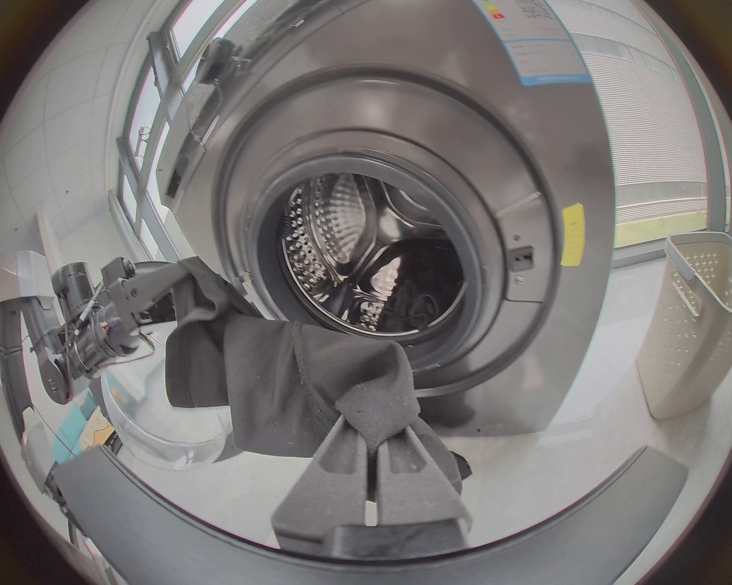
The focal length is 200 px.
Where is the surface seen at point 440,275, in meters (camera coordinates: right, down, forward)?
(0.189, -0.044, 0.489)

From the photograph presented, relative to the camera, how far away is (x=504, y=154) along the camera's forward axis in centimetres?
10.8

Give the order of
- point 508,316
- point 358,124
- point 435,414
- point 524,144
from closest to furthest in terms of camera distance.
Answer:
1. point 524,144
2. point 358,124
3. point 508,316
4. point 435,414

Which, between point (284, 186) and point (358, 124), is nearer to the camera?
point (358, 124)

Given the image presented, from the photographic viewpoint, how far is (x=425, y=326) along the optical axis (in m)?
0.327

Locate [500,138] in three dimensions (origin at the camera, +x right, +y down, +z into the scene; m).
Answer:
(0.097, -0.111, 0.103)

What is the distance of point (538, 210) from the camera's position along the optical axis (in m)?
0.120

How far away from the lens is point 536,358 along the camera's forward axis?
7.66 inches

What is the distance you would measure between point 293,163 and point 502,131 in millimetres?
183

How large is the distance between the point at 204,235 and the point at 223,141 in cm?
17.4

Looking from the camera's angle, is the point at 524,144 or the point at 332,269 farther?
the point at 332,269

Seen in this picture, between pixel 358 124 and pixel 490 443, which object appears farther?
pixel 490 443

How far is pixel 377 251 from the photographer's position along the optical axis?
0.518 meters

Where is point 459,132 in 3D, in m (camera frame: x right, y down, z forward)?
(0.069, -0.118, 0.112)

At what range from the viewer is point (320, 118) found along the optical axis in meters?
0.136

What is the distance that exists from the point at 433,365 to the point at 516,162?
0.258 m

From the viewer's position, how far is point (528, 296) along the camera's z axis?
163 mm

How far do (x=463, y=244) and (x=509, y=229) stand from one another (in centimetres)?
4.3

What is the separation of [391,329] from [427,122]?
0.348 meters

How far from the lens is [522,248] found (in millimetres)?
144

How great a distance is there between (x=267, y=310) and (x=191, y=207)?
0.225 m

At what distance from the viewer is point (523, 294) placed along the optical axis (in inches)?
6.52

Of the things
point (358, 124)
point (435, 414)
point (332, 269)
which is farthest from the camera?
point (332, 269)
